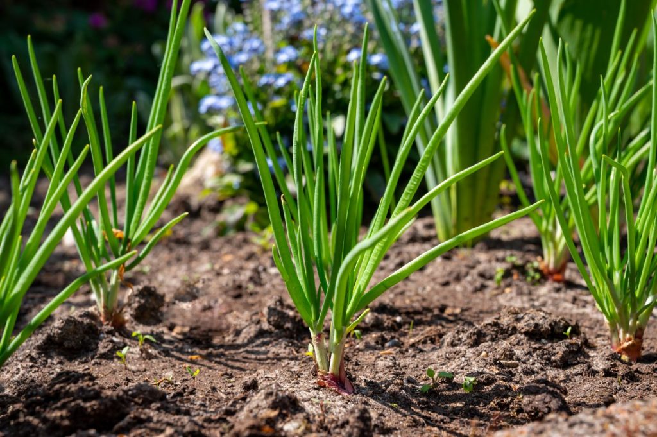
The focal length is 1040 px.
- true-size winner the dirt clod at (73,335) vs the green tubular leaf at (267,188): The green tubular leaf
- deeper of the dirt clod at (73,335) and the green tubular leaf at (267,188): The dirt clod
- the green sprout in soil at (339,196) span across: 270 millimeters
